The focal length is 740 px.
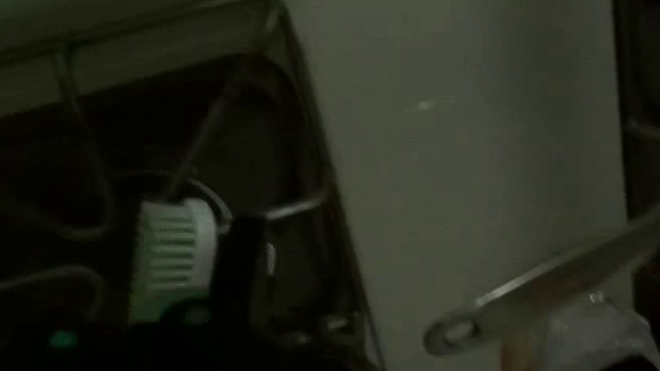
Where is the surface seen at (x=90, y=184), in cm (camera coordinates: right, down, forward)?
(-11.8, -0.1, 36.5)

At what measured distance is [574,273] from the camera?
1.103 ft

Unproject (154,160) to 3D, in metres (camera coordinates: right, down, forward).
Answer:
(-0.090, -0.013, 0.378)

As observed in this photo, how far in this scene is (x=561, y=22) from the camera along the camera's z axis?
394mm

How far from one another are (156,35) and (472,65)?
0.543 ft

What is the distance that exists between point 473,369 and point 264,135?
21.4 cm

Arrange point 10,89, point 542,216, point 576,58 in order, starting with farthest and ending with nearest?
point 542,216, point 576,58, point 10,89

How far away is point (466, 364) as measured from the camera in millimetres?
488

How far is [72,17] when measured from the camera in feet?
1.141

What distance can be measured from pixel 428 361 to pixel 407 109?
0.576 feet

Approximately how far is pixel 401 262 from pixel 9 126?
23.0 cm

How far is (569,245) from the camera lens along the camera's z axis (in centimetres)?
45.8

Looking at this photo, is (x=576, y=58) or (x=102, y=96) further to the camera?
(x=576, y=58)

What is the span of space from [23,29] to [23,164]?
6.7 cm

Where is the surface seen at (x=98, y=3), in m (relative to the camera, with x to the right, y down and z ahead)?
(-0.109, -0.086, 0.347)

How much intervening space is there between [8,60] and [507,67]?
25.3 cm

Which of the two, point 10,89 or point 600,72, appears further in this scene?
point 600,72

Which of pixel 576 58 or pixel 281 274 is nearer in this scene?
pixel 576 58

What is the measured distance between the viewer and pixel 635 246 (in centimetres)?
34.8

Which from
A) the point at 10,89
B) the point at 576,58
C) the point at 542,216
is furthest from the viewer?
the point at 542,216

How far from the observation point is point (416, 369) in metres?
0.484

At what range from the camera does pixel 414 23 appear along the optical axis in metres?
0.381

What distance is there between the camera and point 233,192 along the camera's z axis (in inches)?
16.48
